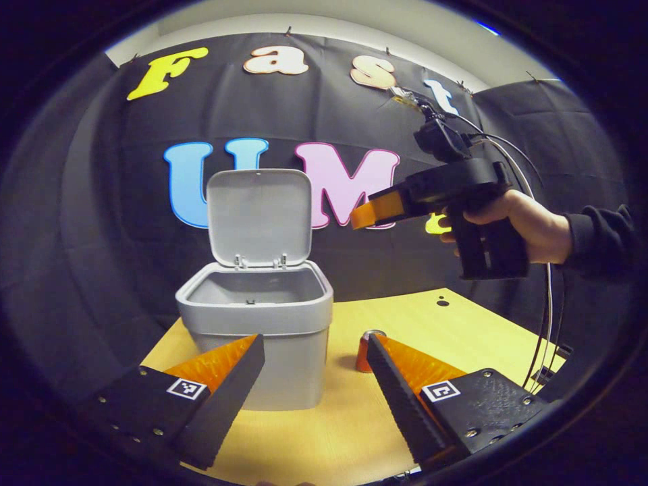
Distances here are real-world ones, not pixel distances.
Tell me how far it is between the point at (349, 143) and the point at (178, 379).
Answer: Roughly 73.9 centimeters
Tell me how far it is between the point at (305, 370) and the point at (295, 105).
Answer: Roughly 77.1 centimeters
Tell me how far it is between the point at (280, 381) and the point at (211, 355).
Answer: Roughly 21.5 centimeters
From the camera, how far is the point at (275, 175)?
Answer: Roughly 36.0 centimeters
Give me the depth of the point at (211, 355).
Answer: Roughly 10.1 centimeters
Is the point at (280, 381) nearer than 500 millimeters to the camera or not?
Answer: Yes
